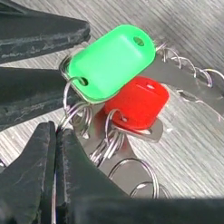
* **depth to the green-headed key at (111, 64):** 6.3 in
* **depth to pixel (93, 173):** 3.8 in
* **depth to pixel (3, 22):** 5.9 in
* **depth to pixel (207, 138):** 10.5 in
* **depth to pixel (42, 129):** 5.3 in
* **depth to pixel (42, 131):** 5.1 in
